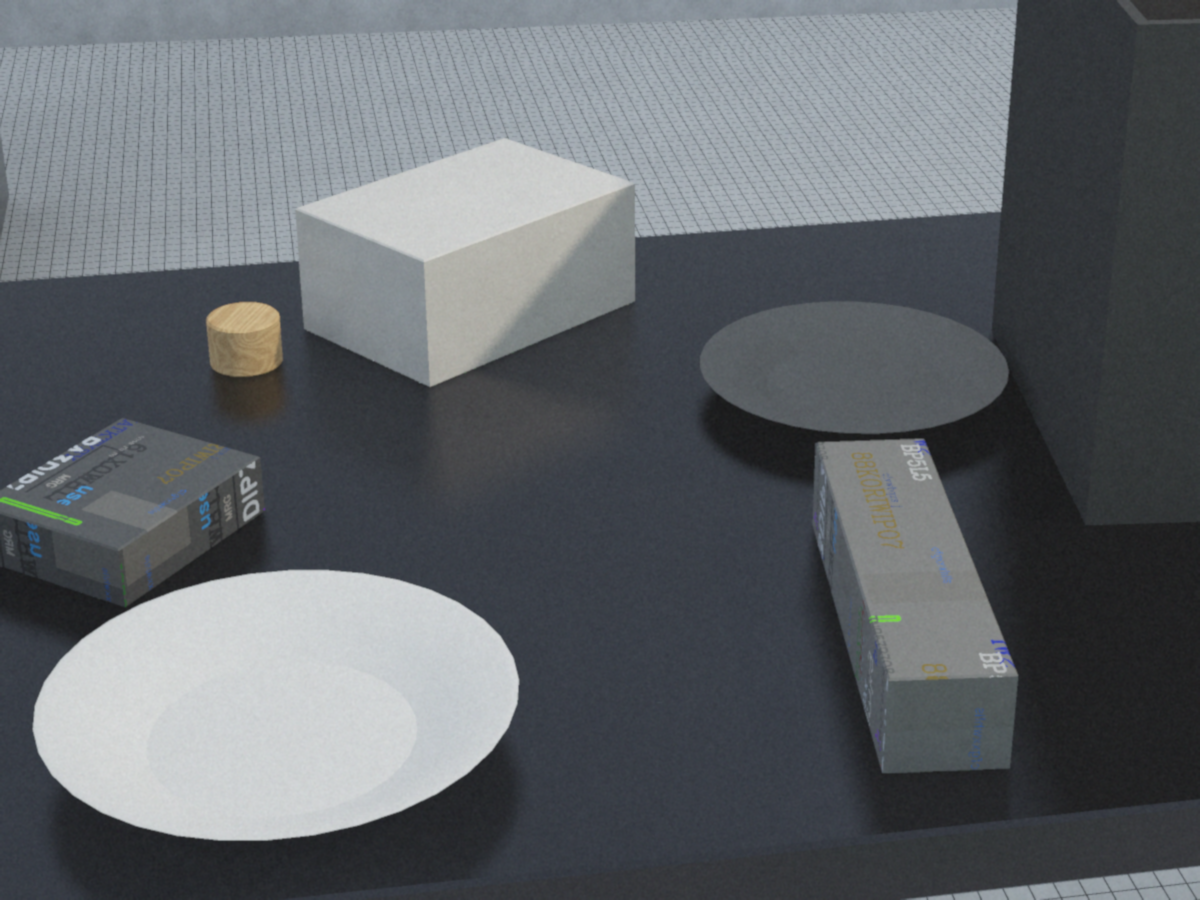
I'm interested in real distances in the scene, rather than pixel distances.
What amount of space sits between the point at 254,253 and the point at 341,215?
2.039 m

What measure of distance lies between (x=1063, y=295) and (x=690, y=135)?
2.566 m

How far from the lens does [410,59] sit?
387.6 cm

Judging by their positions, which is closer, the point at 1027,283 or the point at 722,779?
the point at 722,779

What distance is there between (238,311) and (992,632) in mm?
456

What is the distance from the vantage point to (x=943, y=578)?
2.787ft

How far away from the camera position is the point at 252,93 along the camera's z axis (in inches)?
146.57

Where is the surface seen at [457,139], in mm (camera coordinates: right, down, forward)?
(-222, -483, 3517)

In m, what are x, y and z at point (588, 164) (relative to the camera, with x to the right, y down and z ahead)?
(-0.017, -0.431, 3.413)

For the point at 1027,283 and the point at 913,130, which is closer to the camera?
the point at 1027,283

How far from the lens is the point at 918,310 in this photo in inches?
44.55

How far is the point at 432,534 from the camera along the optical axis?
3.166ft

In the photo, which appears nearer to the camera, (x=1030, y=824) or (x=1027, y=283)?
(x=1030, y=824)

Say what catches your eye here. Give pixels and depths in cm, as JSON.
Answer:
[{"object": "box", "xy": [126, 510], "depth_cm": 92.9}]

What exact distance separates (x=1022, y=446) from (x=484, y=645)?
308 millimetres

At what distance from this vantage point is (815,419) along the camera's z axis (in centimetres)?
103.3

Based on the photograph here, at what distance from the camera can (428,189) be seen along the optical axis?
114.3 cm

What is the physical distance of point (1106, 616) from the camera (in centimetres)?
90.2
